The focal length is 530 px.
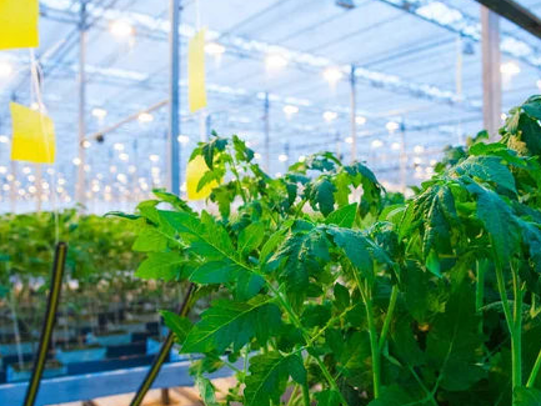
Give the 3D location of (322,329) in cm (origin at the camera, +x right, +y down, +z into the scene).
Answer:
(6, 15, 61)

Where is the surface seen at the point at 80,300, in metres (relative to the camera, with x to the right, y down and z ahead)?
(-0.96, 0.49, 2.72)

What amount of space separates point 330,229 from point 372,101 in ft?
36.6

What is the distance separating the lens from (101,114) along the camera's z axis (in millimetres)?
10235

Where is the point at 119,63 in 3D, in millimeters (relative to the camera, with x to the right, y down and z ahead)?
(-2437, -2260, 8709)

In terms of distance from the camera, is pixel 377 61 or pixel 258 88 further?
pixel 258 88

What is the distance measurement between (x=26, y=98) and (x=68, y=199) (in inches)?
633

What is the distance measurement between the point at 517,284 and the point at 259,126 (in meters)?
14.3

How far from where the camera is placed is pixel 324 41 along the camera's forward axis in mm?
7192

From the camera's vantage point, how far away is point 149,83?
32.4 feet

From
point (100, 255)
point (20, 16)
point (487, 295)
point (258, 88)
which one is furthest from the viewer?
point (258, 88)

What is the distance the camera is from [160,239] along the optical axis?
0.65 meters

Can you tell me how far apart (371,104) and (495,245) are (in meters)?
11.4

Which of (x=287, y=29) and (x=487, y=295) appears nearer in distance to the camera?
(x=487, y=295)

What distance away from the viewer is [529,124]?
64 cm

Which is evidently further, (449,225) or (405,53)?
(405,53)

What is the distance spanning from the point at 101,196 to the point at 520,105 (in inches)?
999

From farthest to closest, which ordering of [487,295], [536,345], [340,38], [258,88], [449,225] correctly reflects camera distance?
1. [258,88]
2. [340,38]
3. [487,295]
4. [536,345]
5. [449,225]

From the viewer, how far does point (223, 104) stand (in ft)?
38.3

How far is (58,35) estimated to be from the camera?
6944 millimetres

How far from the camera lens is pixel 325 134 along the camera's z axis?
557 inches

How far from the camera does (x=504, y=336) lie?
819 mm

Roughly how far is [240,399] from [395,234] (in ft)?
1.15
